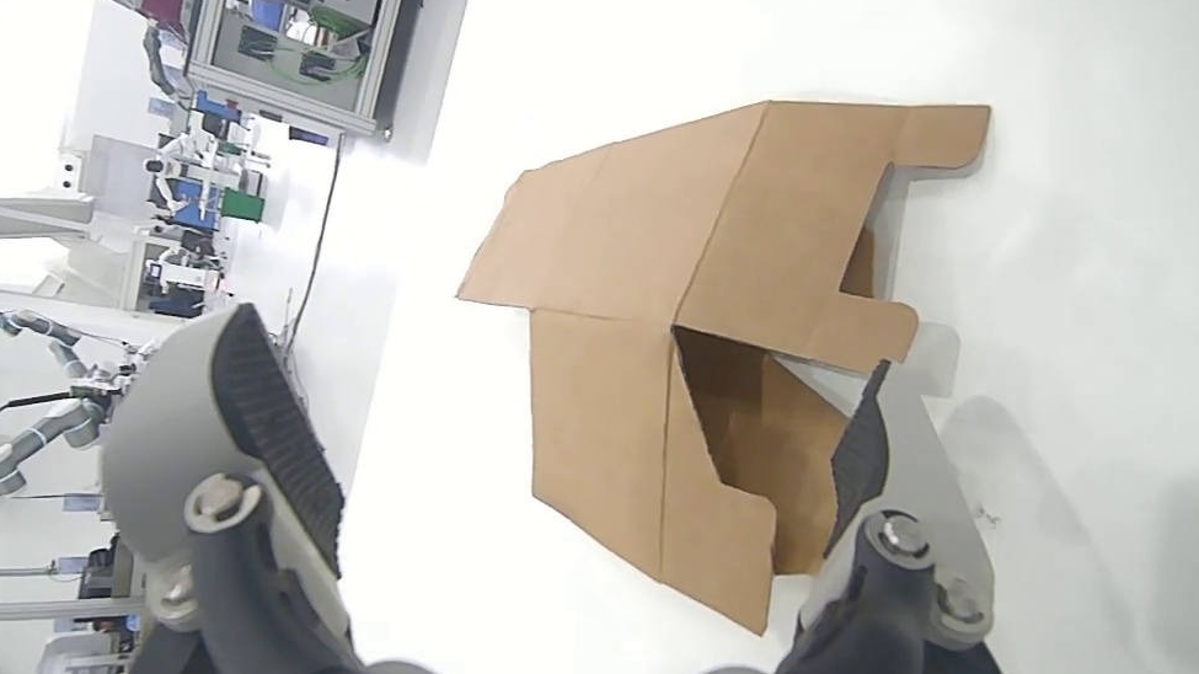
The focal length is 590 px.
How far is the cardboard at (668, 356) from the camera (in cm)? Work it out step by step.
Actual size ~ 15.5 cm
Endpoints: (594, 535), (775, 101)
Size in pixels = sqrt((775 - 594)**2 + (535 - 101)**2) = 470 px
Distance from the camera = focal length * actual size / size in pixels = 590 * 15.5 / 470 = 19.5 cm
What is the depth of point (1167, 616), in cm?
10.6
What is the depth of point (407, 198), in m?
2.601
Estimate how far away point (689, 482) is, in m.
0.167
